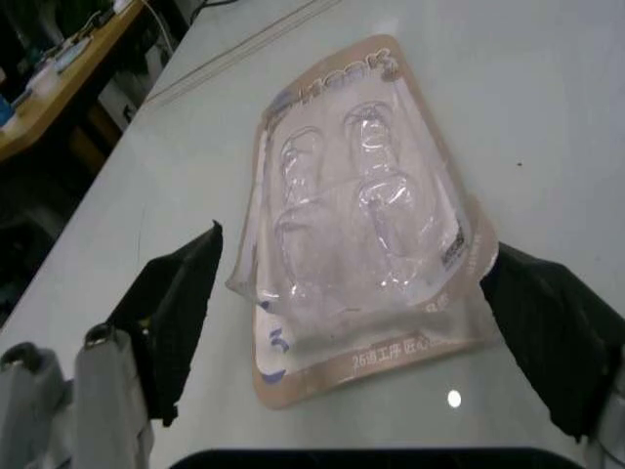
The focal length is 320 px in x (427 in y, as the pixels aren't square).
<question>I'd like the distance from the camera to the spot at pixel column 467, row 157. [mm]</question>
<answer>145</answer>
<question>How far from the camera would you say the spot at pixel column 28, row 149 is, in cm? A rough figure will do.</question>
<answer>86</answer>
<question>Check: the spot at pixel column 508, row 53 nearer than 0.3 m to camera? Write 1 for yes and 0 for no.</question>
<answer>1</answer>
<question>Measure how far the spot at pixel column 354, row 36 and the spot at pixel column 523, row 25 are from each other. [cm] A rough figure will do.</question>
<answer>11</answer>
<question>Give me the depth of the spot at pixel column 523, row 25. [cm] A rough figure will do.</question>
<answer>17</answer>
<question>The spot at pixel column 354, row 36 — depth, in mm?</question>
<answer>244</answer>
